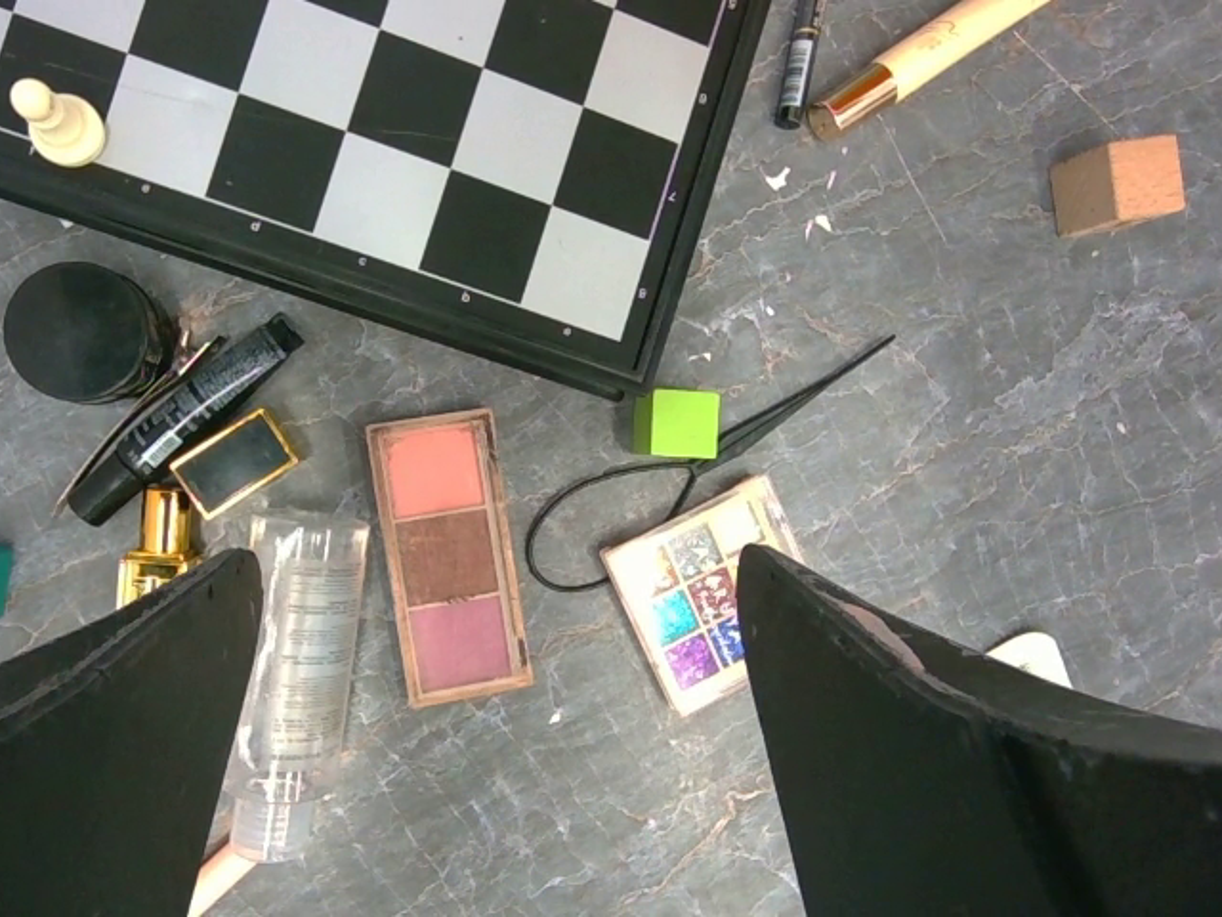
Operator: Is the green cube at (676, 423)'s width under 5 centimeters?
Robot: yes
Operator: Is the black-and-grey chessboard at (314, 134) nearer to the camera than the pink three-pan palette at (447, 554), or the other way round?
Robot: The black-and-grey chessboard, it seems.
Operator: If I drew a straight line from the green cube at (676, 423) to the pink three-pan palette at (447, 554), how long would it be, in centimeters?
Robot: The distance is about 9.6 centimeters.
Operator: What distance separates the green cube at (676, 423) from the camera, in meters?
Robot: Estimated at 0.297 meters.
